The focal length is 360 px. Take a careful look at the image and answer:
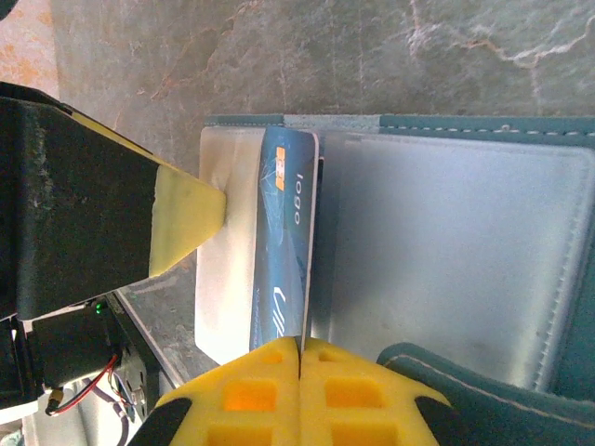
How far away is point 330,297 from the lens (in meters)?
0.107

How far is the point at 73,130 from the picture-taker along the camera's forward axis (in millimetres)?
94

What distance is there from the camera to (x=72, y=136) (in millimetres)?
94

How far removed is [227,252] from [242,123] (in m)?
0.052

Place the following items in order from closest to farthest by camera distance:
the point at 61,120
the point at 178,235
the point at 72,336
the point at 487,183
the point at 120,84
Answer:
the point at 487,183 < the point at 61,120 < the point at 178,235 < the point at 120,84 < the point at 72,336

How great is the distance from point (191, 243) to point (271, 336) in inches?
1.76

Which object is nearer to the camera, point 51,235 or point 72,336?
point 51,235

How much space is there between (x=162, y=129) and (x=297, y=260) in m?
0.151

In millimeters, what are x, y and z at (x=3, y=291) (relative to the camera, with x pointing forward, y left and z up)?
(101, 84, -20)

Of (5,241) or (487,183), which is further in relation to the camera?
(5,241)

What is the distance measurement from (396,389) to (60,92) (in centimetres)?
50.0

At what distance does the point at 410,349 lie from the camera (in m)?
0.083

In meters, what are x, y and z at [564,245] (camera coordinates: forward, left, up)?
(0.064, -0.047, -0.005)

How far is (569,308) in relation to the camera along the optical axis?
65 millimetres

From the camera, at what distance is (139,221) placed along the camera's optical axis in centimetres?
10.9

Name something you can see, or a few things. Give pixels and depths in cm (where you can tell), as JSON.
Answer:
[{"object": "wide clear page", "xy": [437, 250]}, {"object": "blue credit card", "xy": [284, 232], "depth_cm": 9.9}]

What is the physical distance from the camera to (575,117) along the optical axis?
64mm

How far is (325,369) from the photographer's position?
0.074 m
